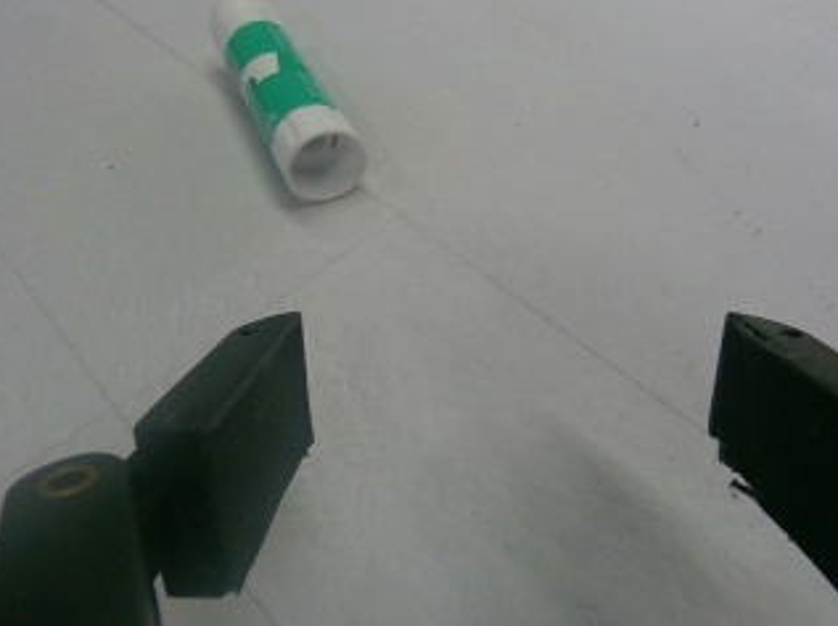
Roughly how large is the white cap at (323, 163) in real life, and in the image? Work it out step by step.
Actual size ≈ 2.7 cm
Endpoints: (297, 109), (339, 194)
Size in pixels = √((339 − 297)² + (194 − 109)²) = 95 px
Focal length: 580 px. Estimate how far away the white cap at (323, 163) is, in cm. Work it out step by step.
Distance from the camera = focal length × actual size ÷ size in pixels = 580 × 2.7 ÷ 95 = 16.5 cm
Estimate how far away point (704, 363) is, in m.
0.14
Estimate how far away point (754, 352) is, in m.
0.09
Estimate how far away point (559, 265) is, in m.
0.16
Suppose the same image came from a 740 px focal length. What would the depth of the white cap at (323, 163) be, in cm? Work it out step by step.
Distance from the camera = focal length × actual size ÷ size in pixels = 740 × 2.7 ÷ 95 = 21.0 cm
